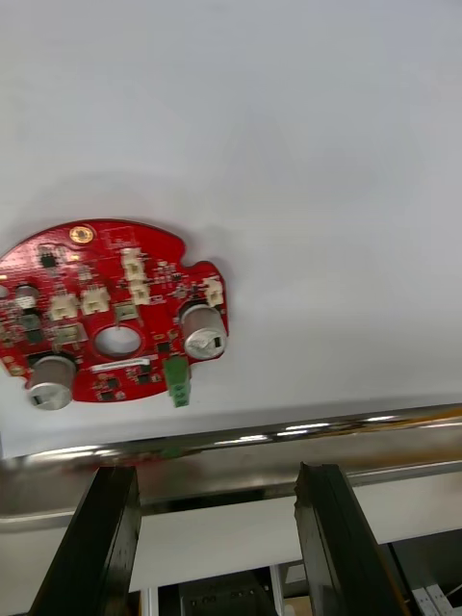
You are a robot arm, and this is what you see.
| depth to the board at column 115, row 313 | 143 millimeters. |
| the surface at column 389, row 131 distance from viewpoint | 143 millimeters. |
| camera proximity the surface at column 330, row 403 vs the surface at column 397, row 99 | The surface at column 397, row 99. |
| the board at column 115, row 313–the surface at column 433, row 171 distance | 141 millimeters. |
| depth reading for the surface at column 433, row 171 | 155 millimeters. |
